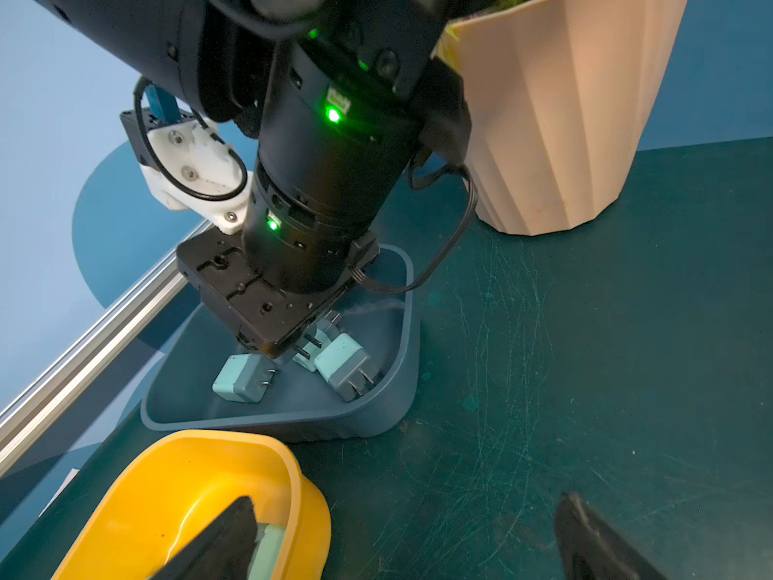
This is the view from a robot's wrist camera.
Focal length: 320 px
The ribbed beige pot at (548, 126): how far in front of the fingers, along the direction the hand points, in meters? 0.199 m.
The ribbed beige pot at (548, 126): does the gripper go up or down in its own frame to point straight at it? Up.
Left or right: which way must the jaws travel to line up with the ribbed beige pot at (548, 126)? Right.
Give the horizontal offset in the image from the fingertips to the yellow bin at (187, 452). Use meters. 0.154 m to the left.
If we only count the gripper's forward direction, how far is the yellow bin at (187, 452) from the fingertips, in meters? 0.100 m.
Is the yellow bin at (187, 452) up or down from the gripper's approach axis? Down.
